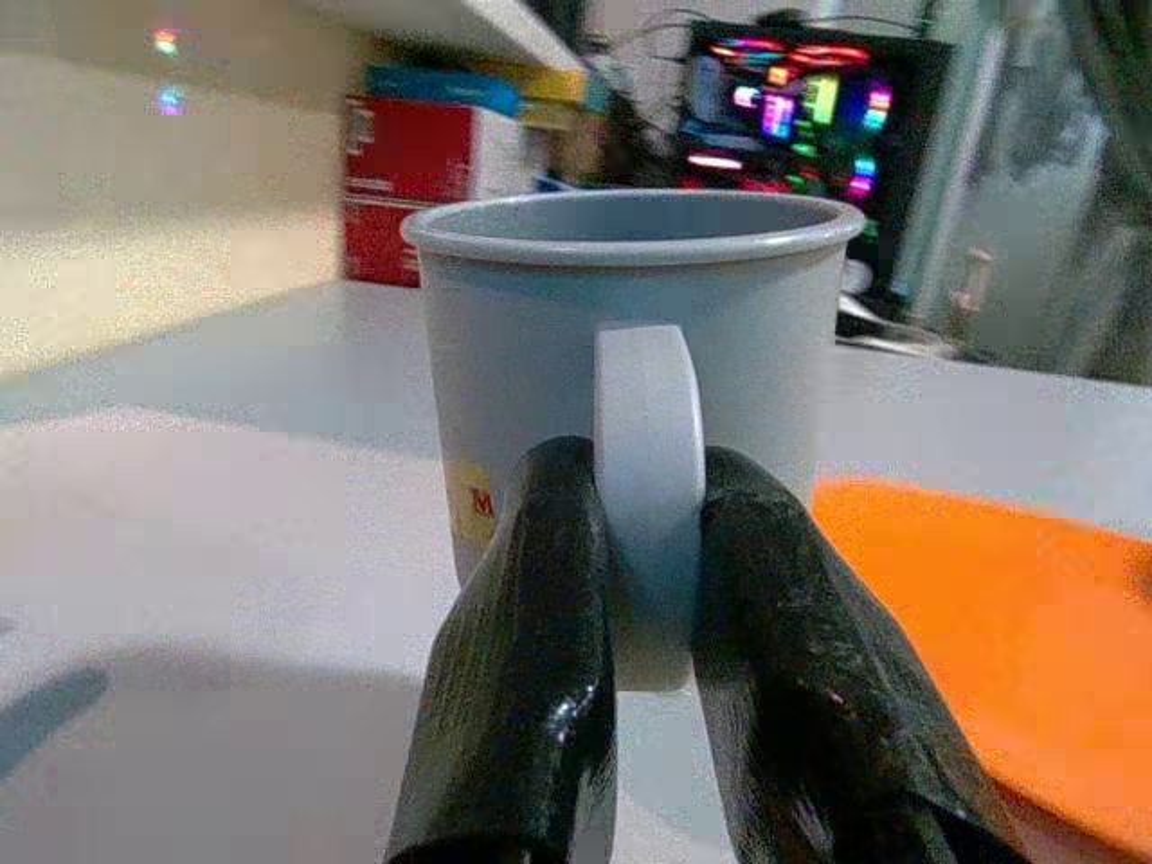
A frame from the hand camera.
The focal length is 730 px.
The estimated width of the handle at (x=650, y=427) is 1.0 centimetres.
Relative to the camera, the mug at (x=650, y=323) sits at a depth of 10.3 centimetres.
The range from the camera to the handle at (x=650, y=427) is 8.2 centimetres.
